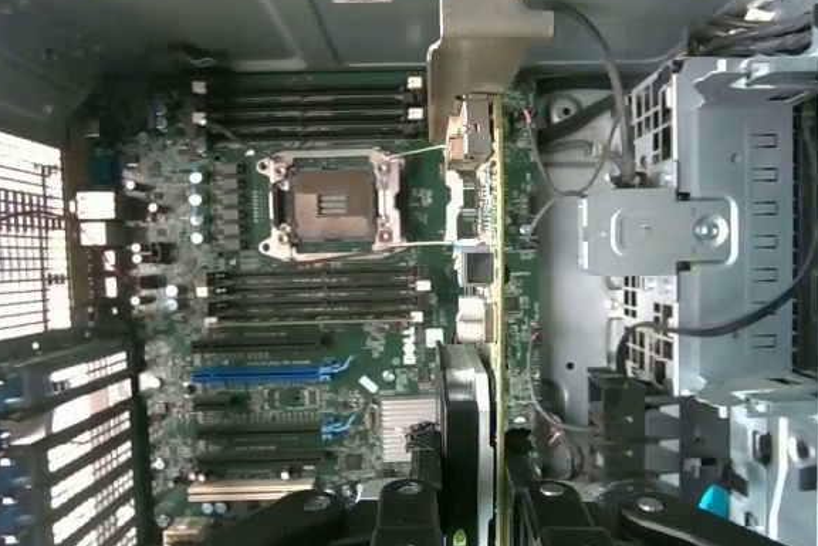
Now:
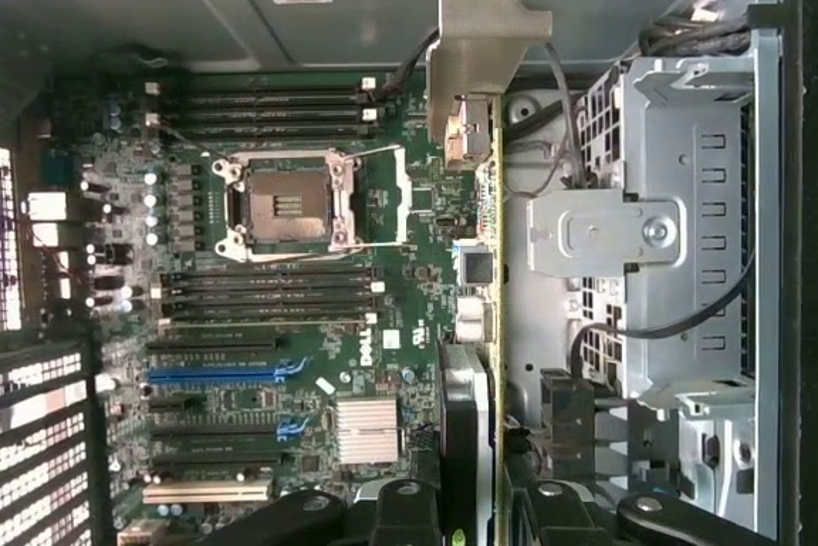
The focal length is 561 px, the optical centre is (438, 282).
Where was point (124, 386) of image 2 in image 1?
[168, 384]
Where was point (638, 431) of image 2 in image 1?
[689, 429]
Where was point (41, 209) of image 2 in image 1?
[90, 208]
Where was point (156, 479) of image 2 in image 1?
[201, 478]
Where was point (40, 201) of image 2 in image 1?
[88, 200]
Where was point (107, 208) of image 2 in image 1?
[153, 207]
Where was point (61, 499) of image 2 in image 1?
[110, 497]
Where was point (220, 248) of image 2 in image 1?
[264, 247]
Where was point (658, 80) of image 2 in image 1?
[721, 79]
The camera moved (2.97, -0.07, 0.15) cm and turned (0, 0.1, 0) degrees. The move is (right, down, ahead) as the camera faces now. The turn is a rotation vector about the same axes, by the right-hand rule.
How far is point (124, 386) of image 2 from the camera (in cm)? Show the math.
Match in image 1: (168, 384)
Lens distortion: small
With the camera's turn undone = (168, 384) rotated by (0, -0.1, 0) degrees = (167, 384)
Disparity in x = 167 − 124 = 43 px
Pixels from centre = 167 − 438 = -271 px
Depth = (focal length × move right − pixels from centre × move ahead) ÷ disparity = (561 × 2.97 − (-271) × 0.15) ÷ 43 = (1666.17 − (-40.65)) ÷ 43 = 1706.82 ÷ 43 = 39.7 cm
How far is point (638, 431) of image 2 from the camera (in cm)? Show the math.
Match in image 1: (689, 429)
Lens distortion: small
With the camera's turn undone = (689, 429) rotated by (0, -0.1, 0) degrees = (688, 429)
Disparity in x = 688 − 638 = 50 px
Pixels from centre = 688 − 438 = 250 px
Depth = (focal length × move right − pixels from centre × move ahead) ÷ disparity = (561 × 2.97 − 250 × 0.15) ÷ 50 = (1666.17 − 37.5) ÷ 50 = 1628.67 ÷ 50 = 32.6 cm
